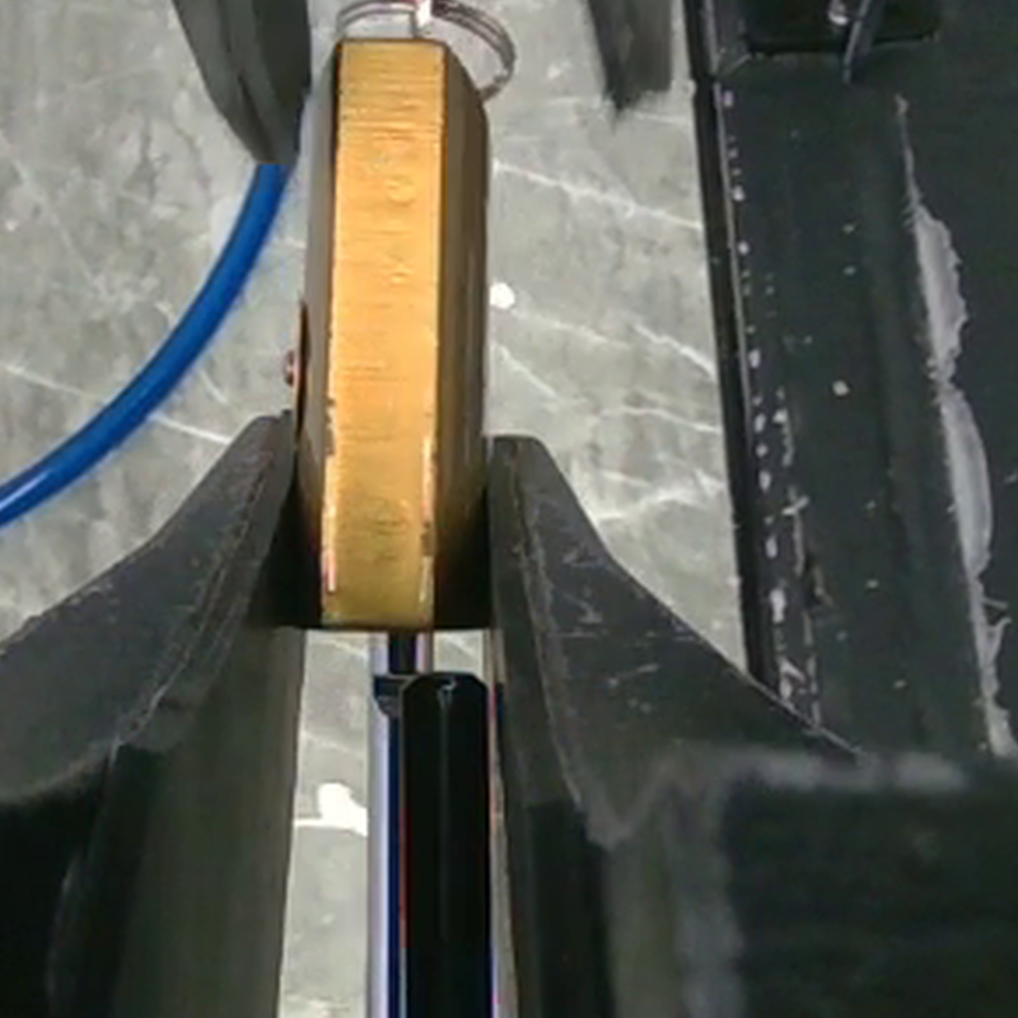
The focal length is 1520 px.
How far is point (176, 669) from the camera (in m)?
0.086
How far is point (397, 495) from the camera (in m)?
0.110
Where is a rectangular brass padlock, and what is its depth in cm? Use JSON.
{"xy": [397, 190], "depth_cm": 11.4}
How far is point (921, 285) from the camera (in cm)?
51.5
